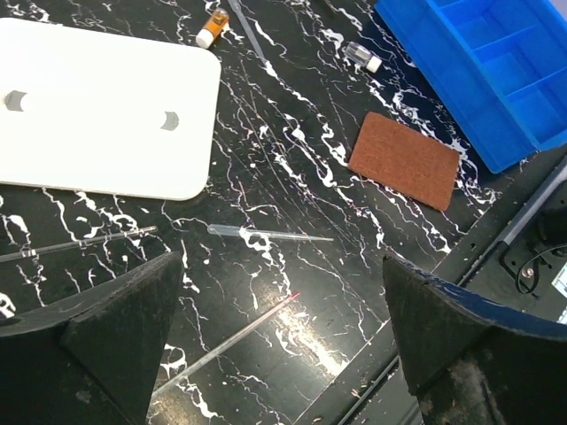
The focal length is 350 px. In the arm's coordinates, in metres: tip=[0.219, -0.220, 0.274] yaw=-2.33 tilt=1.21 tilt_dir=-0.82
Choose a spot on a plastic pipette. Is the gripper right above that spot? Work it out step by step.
Plastic pipette: pixel (215, 229)
Going straight down, the gripper lands at: (243, 308)
Offset right in the picture: about -0.038 m
Offset up in the picture: about 0.089 m
Picture right, in the arm's axes = (cos(yaw), sin(yaw)) = (cos(-2.33), sin(-2.33)) = (-0.688, -0.725)
Picture up, in the arm's axes = (-sin(yaw), cos(yaw)) = (0.725, -0.688)
Move = offset right * picture right + offset up * picture up = -0.038 * (-0.688, -0.725) + 0.089 * (0.725, -0.688) = (0.091, -0.034) m
New position = tip + move = (0.219, -0.220) + (0.091, -0.034) = (0.310, -0.254) m
Distance to move = sqrt(0.091^2 + (-0.034)^2) = 0.097 m
Lined up (within 0.02 m)? 0.097 >= 0.02, so no
